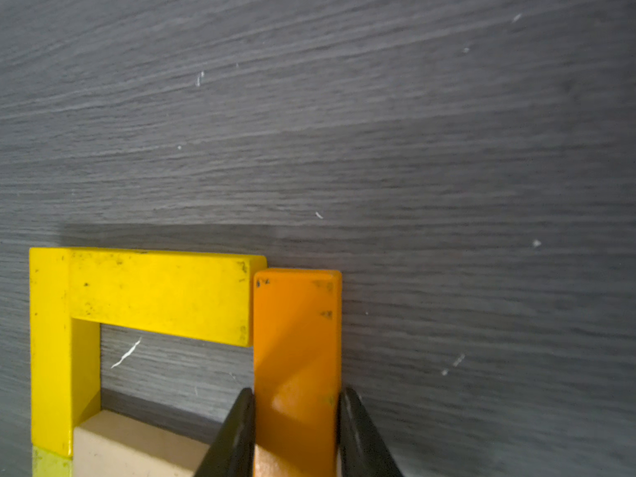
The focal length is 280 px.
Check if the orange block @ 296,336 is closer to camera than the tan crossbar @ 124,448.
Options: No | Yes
Yes
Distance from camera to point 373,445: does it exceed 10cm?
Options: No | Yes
No
